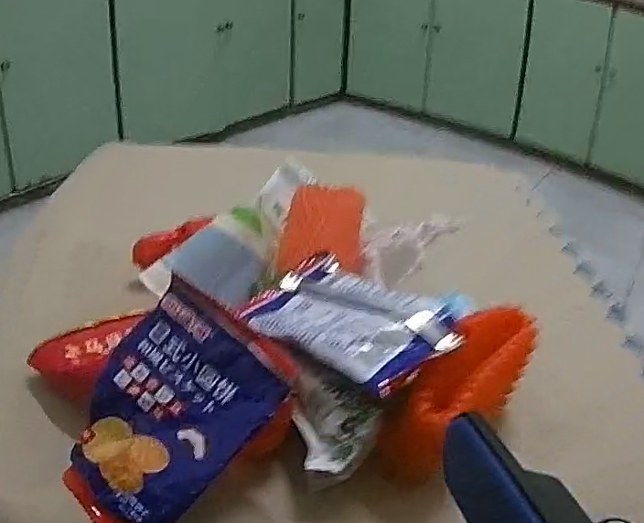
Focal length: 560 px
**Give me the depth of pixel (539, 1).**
2081 mm, roughly.

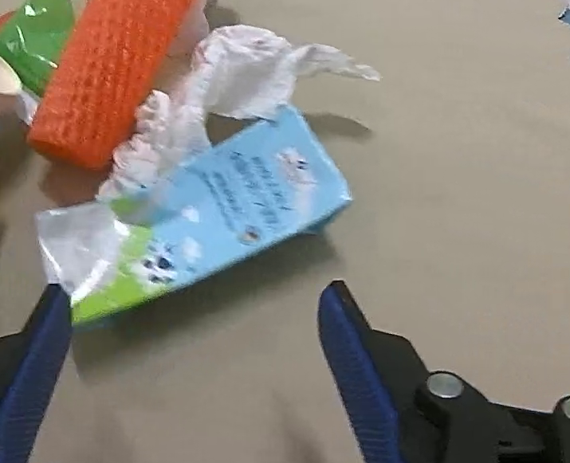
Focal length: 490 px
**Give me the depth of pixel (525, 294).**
186 mm, roughly.

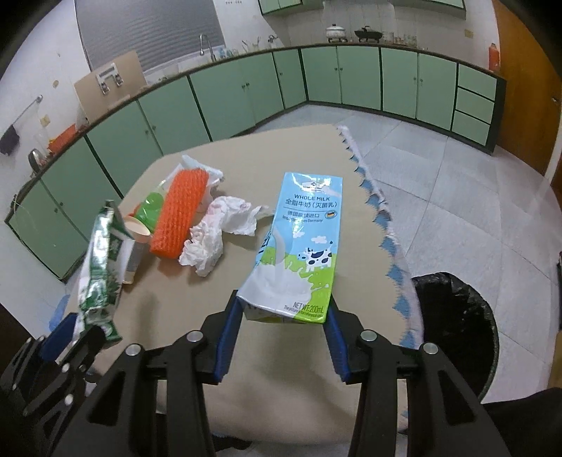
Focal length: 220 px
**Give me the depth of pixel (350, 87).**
1755 mm, roughly.

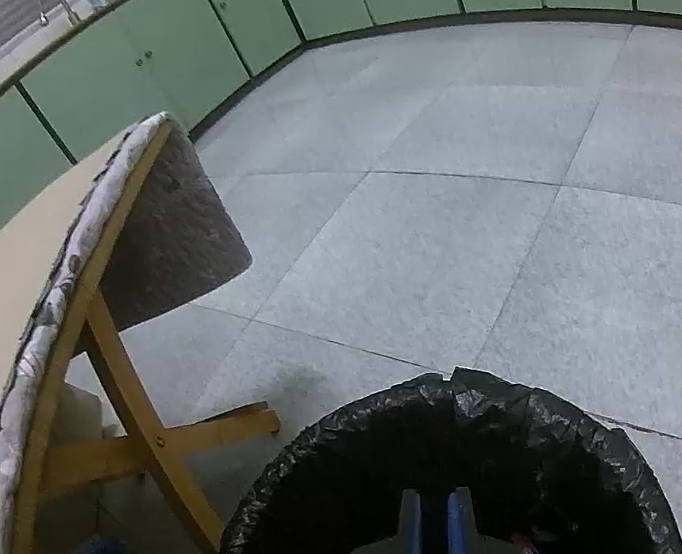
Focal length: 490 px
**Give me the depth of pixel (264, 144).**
1705 mm, roughly.

